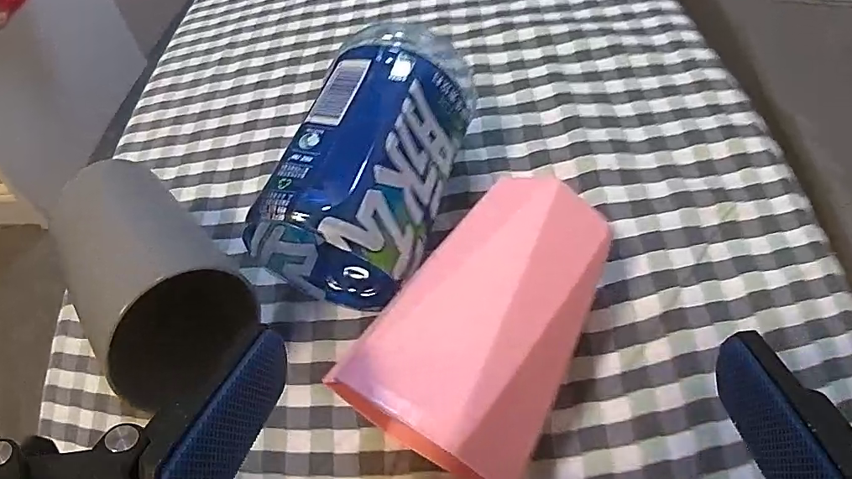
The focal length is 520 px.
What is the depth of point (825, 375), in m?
0.165
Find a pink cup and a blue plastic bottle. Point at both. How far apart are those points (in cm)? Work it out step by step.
Pink cup: at (460, 368), depth ≈ 12.9 cm
Blue plastic bottle: at (343, 216), depth ≈ 15.8 cm
Offset across the image ≈ 5.4 cm
Depth offset = 15.8 - 12.9 = 2.9 cm
Distance = sqrt(offset across the image^2 + depth offset^2) = sqrt(5.4^2 + 2.9^2) = 6.1 cm
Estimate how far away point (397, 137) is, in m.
0.182
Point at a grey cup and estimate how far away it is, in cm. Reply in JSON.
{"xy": [161, 304], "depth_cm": 18.5}
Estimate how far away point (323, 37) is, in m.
0.332
